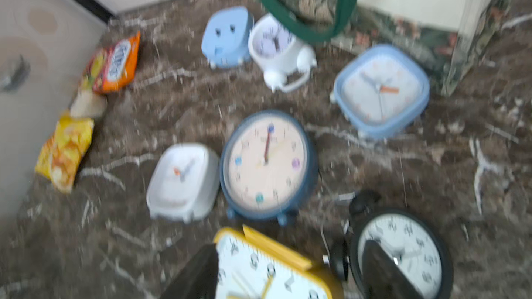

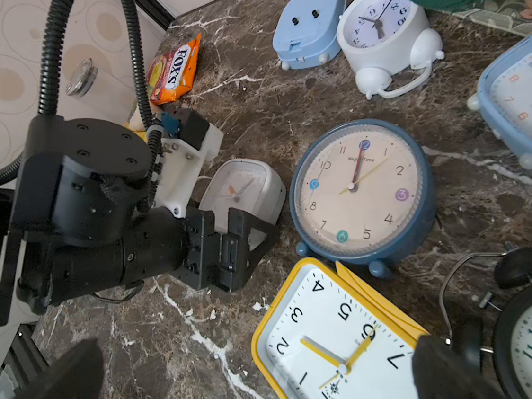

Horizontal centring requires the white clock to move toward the left.
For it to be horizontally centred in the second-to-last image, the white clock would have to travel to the right.
